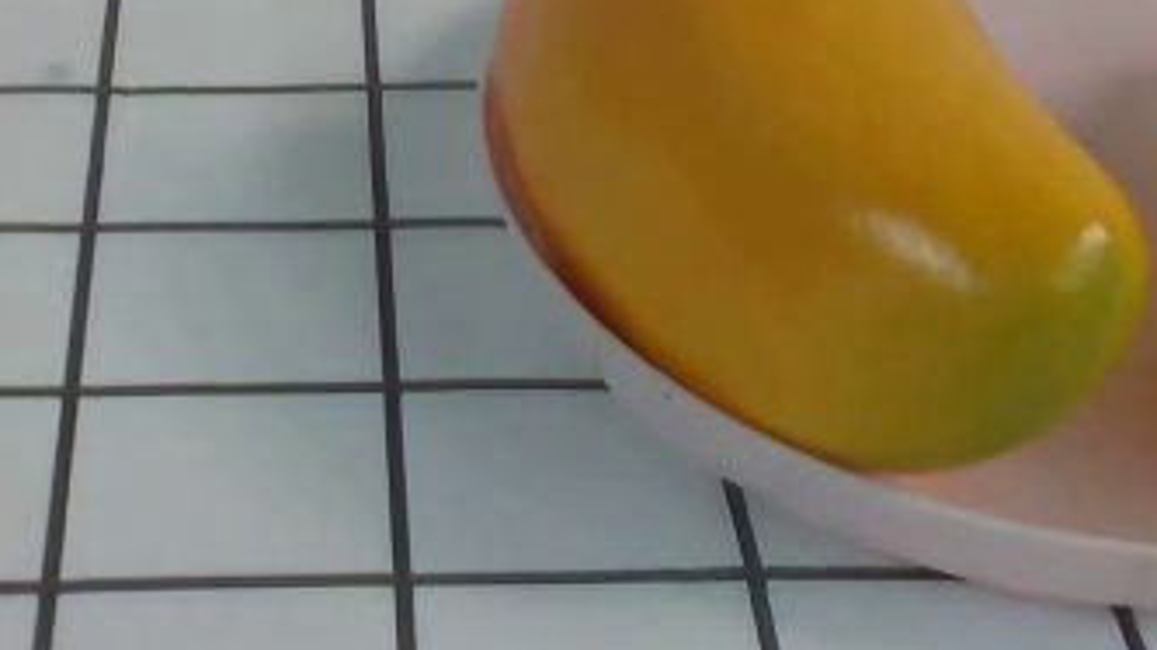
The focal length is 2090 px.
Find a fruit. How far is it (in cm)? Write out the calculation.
Position in the image: (773, 147)
Edge pixels: (609, 326), (982, 30)
Apparent span = sqrt((982 - 609)^2 + (326 - 30)^2) = 476 px
Real span: about 6.3 cm
Depth = focal length * real span / apparent span = 2090 * 6.3 / 476 = 27.7 cm
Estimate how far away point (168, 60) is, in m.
0.383
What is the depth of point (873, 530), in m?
0.279
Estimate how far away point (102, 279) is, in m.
0.336
